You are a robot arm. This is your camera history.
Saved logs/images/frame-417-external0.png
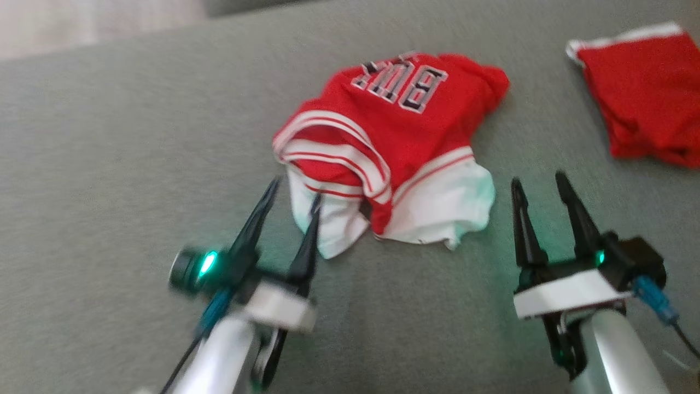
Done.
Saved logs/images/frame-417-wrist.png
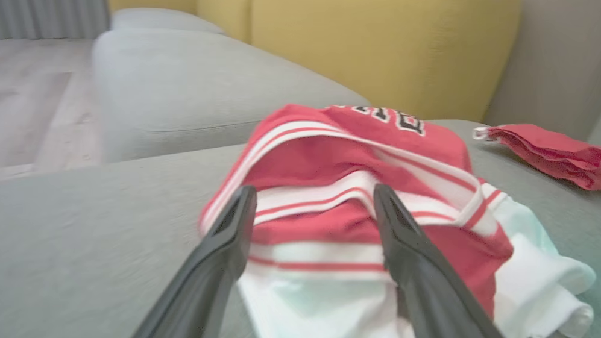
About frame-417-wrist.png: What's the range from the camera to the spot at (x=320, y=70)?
Around 979 mm.
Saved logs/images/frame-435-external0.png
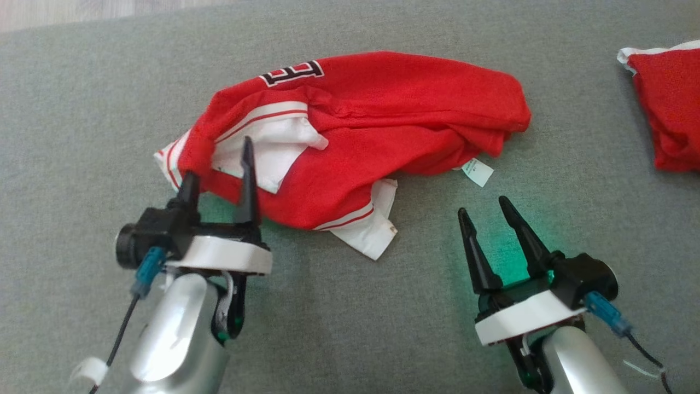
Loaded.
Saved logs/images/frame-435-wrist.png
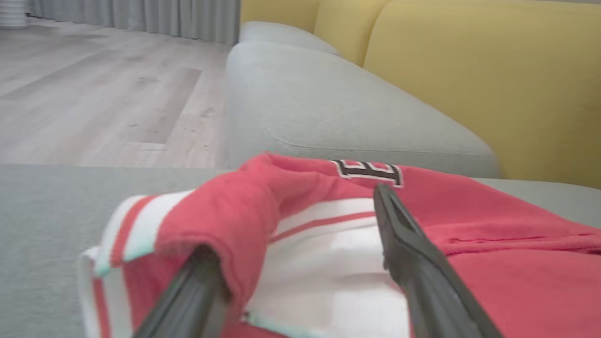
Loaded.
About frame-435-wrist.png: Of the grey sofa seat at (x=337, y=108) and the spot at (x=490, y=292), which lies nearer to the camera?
Pretty sure it's the spot at (x=490, y=292).
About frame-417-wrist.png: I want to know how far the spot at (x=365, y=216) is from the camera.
The spot at (x=365, y=216) sits about 147 mm away.
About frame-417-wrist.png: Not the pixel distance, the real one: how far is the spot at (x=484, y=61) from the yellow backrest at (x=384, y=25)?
Around 258 mm, point to point.
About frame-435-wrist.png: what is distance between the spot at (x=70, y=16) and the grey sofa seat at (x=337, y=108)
3535 mm or so.
